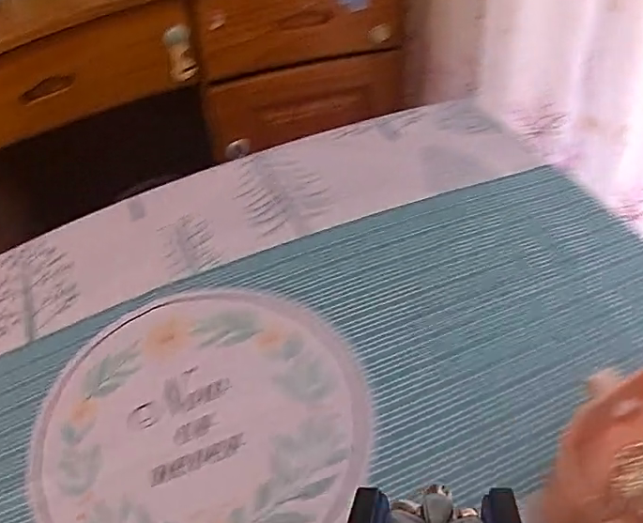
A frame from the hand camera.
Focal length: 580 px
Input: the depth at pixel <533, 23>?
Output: about 619 mm
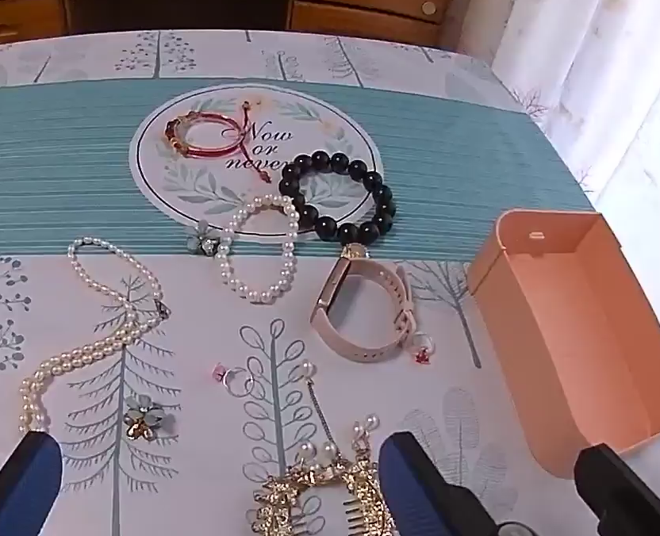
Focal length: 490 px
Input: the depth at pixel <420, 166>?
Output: about 417 mm
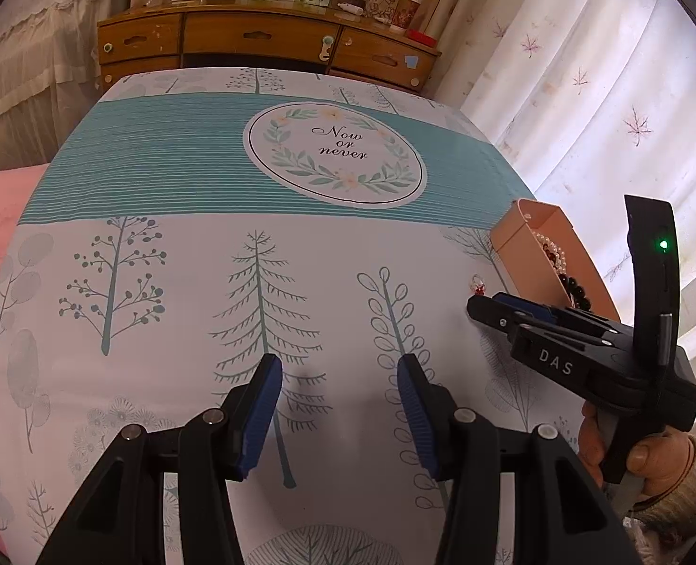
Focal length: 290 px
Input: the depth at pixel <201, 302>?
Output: about 159 mm
